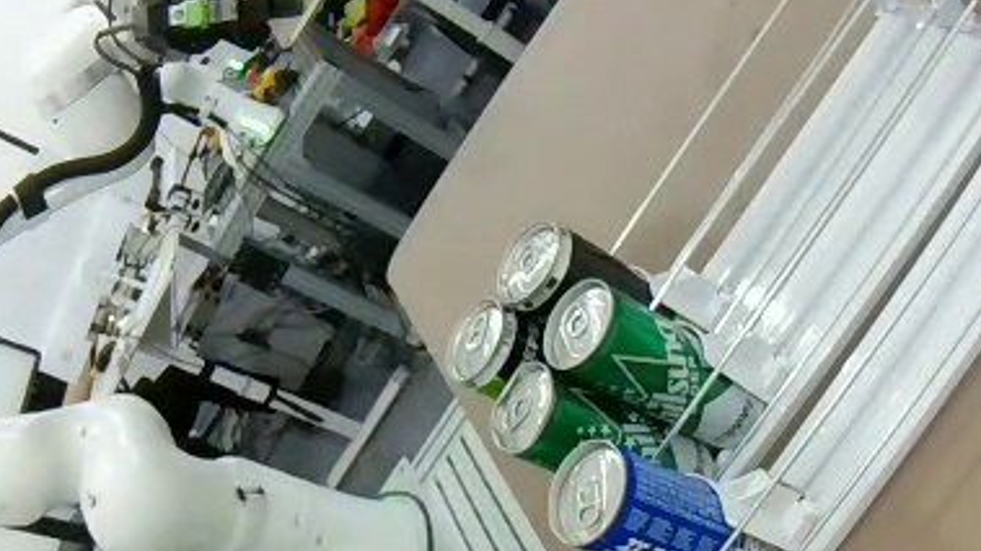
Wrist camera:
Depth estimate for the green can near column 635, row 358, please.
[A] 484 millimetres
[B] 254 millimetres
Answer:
[A] 484 millimetres
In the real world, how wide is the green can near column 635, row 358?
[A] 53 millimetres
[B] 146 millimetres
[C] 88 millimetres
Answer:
[A] 53 millimetres
